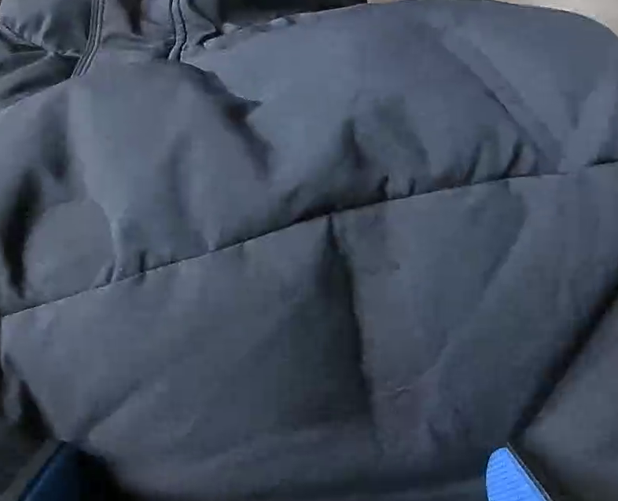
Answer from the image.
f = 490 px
The depth of the spot at (25, 62) exceeds that of the spot at (66, 458) by 136 millimetres.
The depth of the spot at (568, 0) exceeds that of the spot at (271, 316) by 1311 millimetres.
The image puts the spot at (137, 250) at a depth of 98 millimetres.
The spot at (296, 471) sits 93 millimetres from the camera.
Measured from the camera, the spot at (44, 483) is 80 millimetres away.
